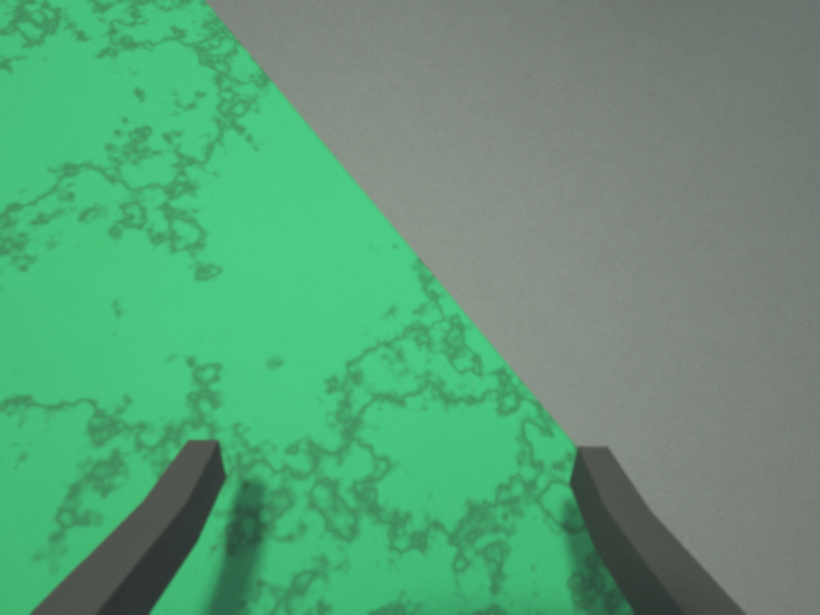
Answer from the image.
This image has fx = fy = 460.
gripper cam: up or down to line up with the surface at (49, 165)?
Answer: Up.
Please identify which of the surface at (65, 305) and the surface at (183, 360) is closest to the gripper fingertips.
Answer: The surface at (183, 360).
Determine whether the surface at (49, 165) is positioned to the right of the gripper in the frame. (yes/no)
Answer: No.
